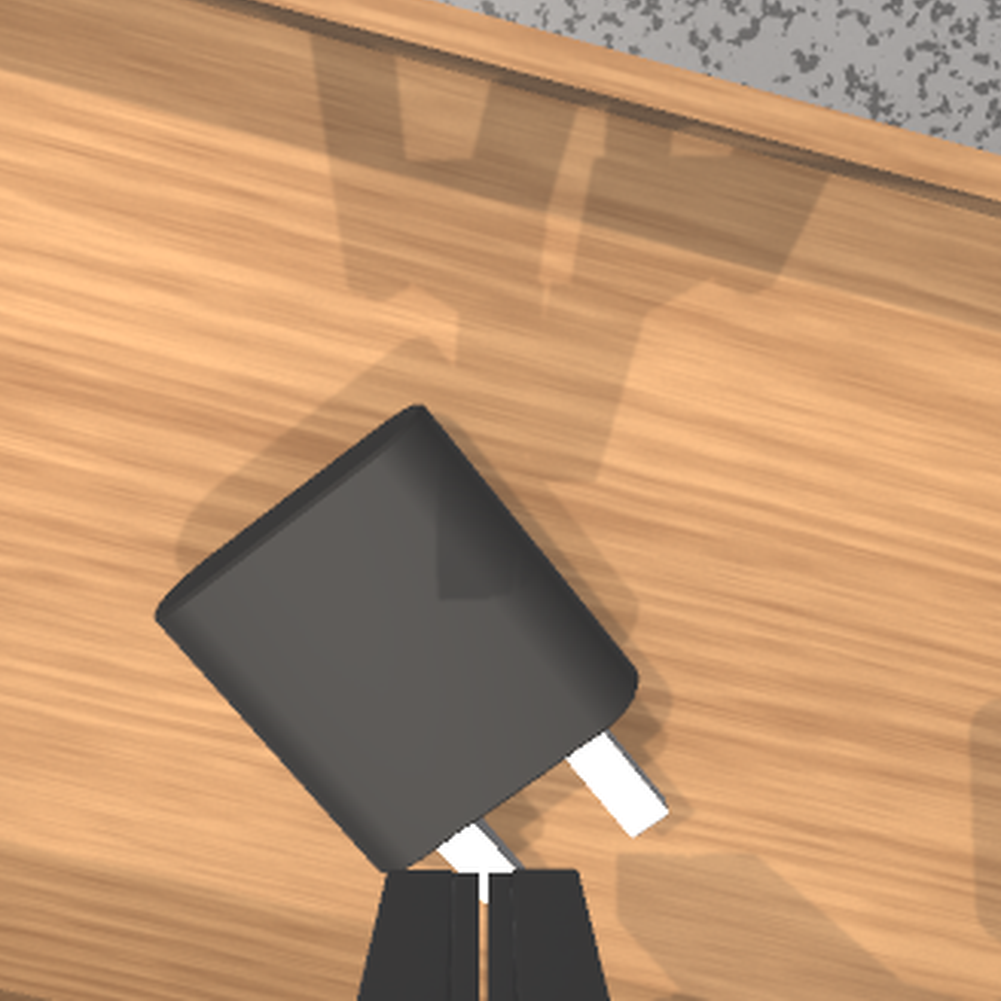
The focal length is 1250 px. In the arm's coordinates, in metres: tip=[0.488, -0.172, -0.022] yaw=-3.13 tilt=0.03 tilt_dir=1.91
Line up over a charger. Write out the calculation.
Charger: at (410, 654)
Where the gripper would land: (479, 734)
Gap right in the picture ≈ -0.009 m
Gap up in the picture ≈ 0.011 m
Picture right, in the arm's axes = (cos(yaw), sin(yaw)) = (cos(-3.13), sin(-3.13)) = (-1.000, -0.012)
Picture up, in the arm's axes = (-sin(yaw), cos(yaw)) = (0.012, -1.000)
Move = gap right * picture right + gap up * picture up = -0.009 * (-1.000, -0.012) + 0.011 * (0.012, -1.000) = (0.009, -0.011) m
New position = tip + move = (0.488, -0.172) + (0.009, -0.011) = (0.497, -0.183) m
Length of the move = sqrt(0.009^2 + (-0.011)^2) = 0.014 m
Already lined up (within 0.02 m)? 0.014 < 0.02, so yes
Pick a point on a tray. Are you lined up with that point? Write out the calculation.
Tray: at (315, 245)
Where the gripper would land: (479, 734)
Gap right in the picture ≈ -0.021 m
Gap up in the picture ≈ 0.061 m
Picture right, in the arm's axes = (cos(yaw), sin(yaw)) = (cos(-3.13), sin(-3.13)) = (-1.000, -0.012)
Picture up, in the arm's axes = (-sin(yaw), cos(yaw)) = (0.012, -1.000)
Move = gap right * picture right + gap up * picture up = -0.021 * (-1.000, -0.012) + 0.061 * (0.012, -1.000) = (0.022, -0.061) m
New position = tip + move = (0.488, -0.172) + (0.022, -0.061) = (0.510, -0.233) m
Length of the move = sqrt(0.022^2 + (-0.061)^2) = 0.065 m
Lined up (within 0.02 m)? 0.065 >= 0.02, so no
